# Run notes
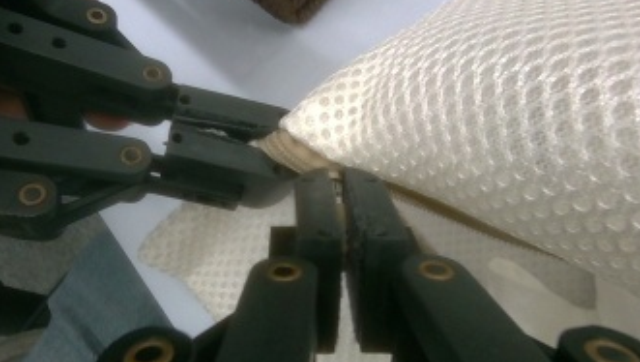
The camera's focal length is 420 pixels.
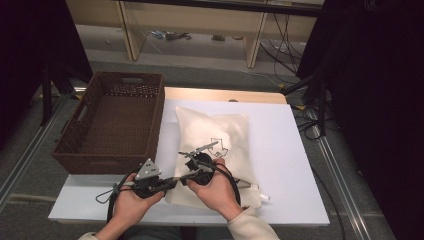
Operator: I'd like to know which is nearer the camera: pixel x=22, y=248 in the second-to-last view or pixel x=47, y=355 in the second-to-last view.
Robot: pixel x=47, y=355 in the second-to-last view
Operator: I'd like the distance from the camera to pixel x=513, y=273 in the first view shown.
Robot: roughly 0.16 m
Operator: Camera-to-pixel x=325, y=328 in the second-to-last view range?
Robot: roughly 0.08 m
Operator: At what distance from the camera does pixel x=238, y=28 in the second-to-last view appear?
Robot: roughly 0.23 m
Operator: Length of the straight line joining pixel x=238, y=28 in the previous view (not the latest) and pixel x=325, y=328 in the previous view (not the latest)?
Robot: roughly 0.19 m
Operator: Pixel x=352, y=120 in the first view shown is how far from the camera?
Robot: roughly 0.11 m
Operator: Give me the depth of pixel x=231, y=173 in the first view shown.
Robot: roughly 0.13 m
